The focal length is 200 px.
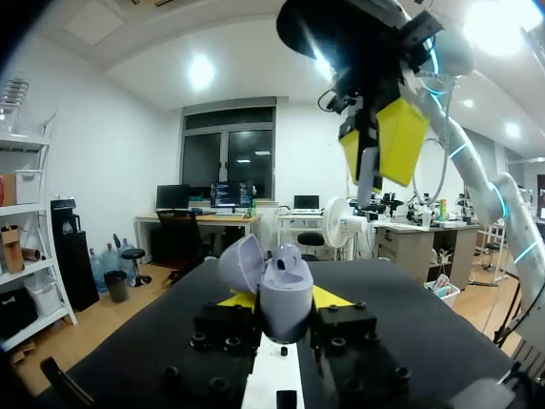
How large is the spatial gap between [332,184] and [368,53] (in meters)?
2.859

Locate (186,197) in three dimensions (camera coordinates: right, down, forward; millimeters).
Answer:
(-1233, -102, 2684)

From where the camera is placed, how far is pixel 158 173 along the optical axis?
2.876m

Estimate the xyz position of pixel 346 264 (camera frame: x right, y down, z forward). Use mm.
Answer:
(252, 206, 635)

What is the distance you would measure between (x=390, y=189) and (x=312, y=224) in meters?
1.364

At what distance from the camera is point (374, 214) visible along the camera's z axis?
1.685 meters

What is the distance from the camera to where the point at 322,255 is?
2249mm

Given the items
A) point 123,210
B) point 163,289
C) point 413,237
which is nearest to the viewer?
point 413,237

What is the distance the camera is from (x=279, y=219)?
2.312 metres

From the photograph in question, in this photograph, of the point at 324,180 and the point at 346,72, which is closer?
the point at 346,72

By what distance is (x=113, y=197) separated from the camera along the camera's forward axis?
6.313 feet

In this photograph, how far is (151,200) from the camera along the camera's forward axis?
2708 mm

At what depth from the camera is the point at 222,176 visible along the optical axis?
10.438ft

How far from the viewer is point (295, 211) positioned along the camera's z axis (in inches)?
100.51

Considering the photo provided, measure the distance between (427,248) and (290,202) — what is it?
2003 millimetres

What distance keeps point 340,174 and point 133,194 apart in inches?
117.71

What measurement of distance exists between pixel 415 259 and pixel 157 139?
367.7 cm

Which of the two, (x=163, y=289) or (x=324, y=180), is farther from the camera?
(x=324, y=180)

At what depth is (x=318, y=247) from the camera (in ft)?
7.381

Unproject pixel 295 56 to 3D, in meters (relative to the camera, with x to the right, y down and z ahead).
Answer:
(0.224, -1.601, 1.729)

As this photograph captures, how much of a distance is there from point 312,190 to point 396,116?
2859mm

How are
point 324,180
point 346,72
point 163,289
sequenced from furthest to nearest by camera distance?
point 324,180 > point 163,289 > point 346,72

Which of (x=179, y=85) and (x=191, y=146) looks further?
(x=191, y=146)
